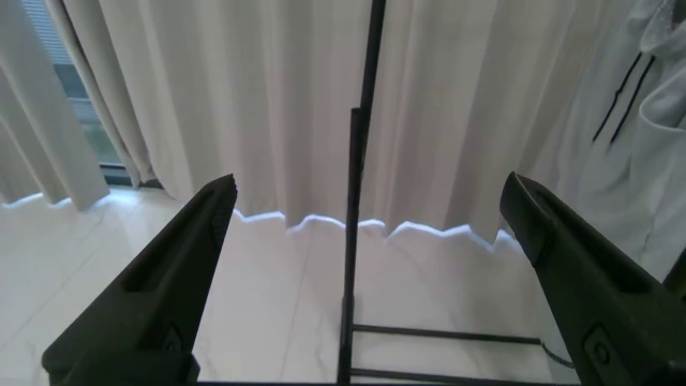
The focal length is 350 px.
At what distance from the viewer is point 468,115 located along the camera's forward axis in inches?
46.79

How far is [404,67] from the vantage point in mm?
1133

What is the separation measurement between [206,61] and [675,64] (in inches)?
47.12

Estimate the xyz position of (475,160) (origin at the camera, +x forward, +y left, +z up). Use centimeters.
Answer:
(129.4, -50.3, 12.8)

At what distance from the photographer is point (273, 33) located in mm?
1098

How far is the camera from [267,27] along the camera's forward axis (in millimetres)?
1104

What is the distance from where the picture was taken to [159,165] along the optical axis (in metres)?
1.473

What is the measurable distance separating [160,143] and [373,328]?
3.579ft

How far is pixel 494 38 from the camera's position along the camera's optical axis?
3.458ft

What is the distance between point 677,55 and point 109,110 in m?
1.626

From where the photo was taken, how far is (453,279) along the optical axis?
1290 mm

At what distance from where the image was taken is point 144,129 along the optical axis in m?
1.389

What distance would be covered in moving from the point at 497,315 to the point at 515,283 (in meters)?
0.182

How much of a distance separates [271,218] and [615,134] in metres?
1.224

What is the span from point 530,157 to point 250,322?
44.12 inches

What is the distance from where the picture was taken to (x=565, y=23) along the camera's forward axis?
1.004 metres

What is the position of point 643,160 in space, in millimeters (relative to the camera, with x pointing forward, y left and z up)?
(522, -461, 52)

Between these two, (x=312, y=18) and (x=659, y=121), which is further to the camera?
(x=312, y=18)

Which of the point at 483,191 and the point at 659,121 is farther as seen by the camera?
the point at 483,191

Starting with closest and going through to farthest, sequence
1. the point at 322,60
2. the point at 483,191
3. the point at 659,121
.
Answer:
the point at 659,121
the point at 322,60
the point at 483,191

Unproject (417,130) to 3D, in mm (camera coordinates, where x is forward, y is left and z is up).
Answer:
(1262, -280, 233)

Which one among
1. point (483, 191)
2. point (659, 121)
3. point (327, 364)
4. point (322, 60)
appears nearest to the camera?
point (659, 121)
